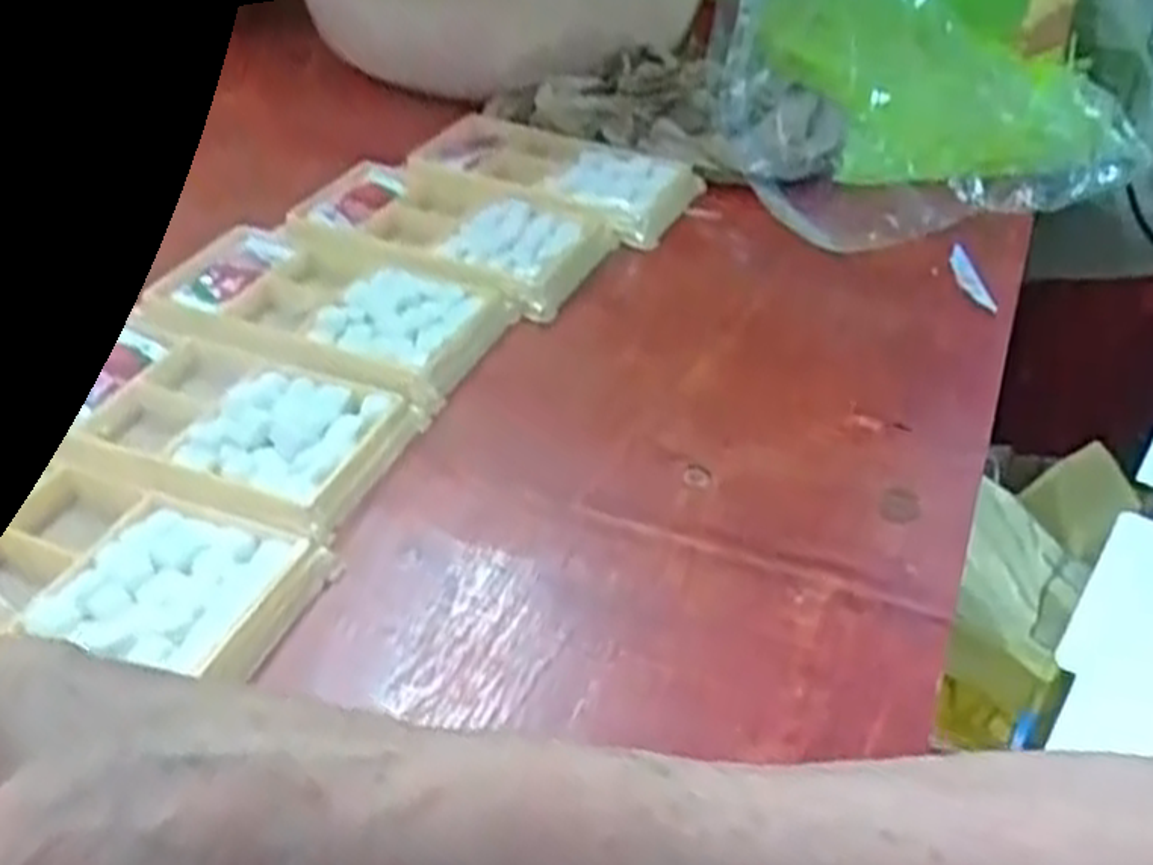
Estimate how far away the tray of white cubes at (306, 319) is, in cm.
47.5
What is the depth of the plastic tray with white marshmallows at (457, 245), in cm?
53.0
